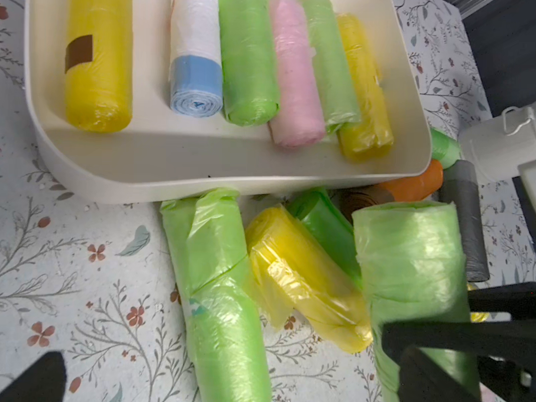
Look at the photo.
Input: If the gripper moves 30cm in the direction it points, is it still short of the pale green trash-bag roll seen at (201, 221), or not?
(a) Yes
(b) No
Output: (b) No
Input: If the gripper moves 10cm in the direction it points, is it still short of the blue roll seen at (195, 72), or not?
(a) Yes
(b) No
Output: (a) Yes
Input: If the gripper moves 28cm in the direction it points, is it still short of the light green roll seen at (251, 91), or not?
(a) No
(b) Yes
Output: (a) No
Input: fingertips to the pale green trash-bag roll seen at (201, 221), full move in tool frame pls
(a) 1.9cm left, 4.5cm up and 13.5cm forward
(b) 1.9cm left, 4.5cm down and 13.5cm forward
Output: (b) 1.9cm left, 4.5cm down and 13.5cm forward
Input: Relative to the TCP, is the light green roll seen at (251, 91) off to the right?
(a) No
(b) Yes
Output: (b) Yes
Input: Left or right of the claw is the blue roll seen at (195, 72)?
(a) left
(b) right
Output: (a) left
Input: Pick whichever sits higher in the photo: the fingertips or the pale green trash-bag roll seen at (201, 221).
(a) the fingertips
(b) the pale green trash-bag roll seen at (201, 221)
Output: (b) the pale green trash-bag roll seen at (201, 221)
